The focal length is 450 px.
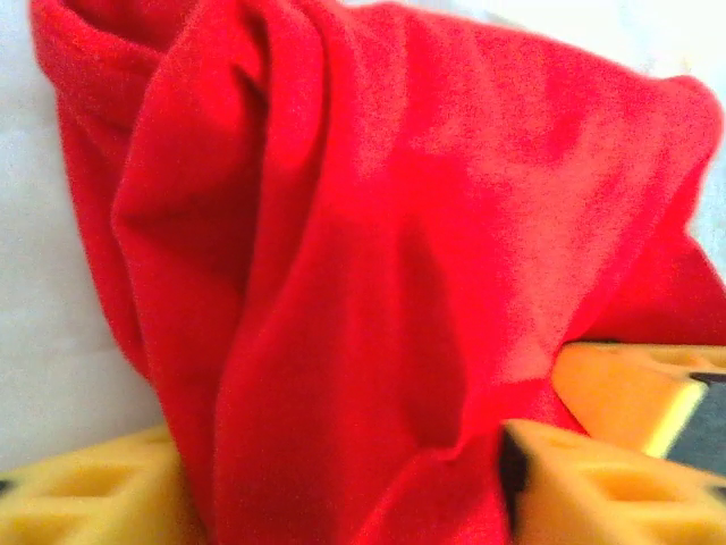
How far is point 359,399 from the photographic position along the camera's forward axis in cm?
7.4

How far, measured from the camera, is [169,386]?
7.2cm

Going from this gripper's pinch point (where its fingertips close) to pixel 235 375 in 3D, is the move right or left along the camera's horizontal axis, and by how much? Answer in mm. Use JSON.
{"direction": "left", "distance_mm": 20}

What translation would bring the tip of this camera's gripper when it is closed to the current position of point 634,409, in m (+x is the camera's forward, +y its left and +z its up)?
(0.022, -0.073, -0.001)

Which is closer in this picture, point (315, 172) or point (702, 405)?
point (315, 172)

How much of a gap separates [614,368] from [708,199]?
0.22 metres

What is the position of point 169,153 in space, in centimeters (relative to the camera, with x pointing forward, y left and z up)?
(6.7, 2.8, 1.9)

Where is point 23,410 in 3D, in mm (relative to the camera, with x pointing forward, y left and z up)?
(77, 58, -23)

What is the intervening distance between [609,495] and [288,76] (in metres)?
0.08

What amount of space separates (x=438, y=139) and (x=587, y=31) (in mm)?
154

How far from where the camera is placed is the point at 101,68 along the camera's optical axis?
7.1 cm

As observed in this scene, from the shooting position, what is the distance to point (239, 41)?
6.6 cm

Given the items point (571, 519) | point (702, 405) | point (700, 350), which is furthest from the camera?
point (700, 350)

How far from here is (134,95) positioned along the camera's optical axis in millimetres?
72

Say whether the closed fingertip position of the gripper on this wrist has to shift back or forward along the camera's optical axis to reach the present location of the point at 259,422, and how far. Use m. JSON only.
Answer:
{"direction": "back", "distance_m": 0.024}

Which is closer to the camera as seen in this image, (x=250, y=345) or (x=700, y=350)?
(x=250, y=345)

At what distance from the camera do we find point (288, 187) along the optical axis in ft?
0.23

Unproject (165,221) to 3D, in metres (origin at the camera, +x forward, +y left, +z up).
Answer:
(0.071, 0.031, 0.009)

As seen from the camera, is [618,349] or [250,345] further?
[618,349]

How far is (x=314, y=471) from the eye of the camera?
0.07 metres

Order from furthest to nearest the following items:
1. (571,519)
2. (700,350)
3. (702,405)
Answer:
1. (700,350)
2. (702,405)
3. (571,519)

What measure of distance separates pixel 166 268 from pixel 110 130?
0.03 metres

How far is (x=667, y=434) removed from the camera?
0.361 feet

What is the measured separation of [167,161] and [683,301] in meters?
0.15

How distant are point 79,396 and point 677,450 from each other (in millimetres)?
136

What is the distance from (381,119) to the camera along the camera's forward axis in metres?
0.07

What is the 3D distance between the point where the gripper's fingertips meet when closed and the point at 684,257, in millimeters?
112
